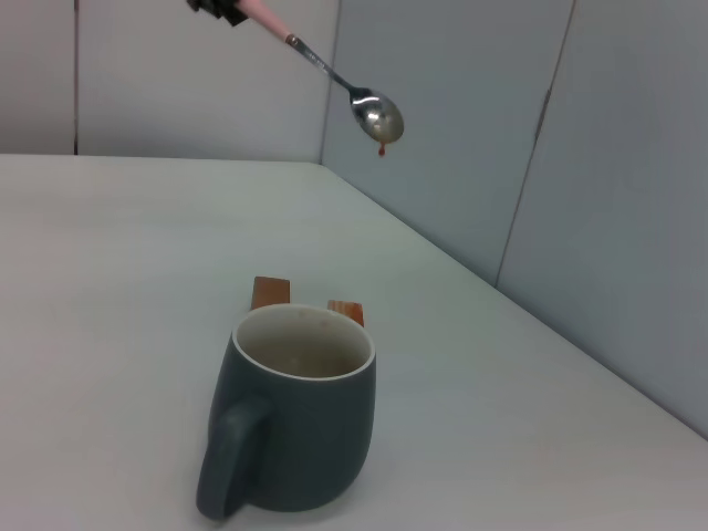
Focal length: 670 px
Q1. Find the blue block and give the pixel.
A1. I can't find the blue block in this picture.

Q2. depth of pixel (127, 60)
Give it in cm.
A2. 87.2 centimetres

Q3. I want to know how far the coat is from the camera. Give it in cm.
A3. The camera can't see the coat from here.

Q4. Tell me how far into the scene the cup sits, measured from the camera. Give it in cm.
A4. 33.6 centimetres

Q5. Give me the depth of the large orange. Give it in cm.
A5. There isn't a large orange in this view.

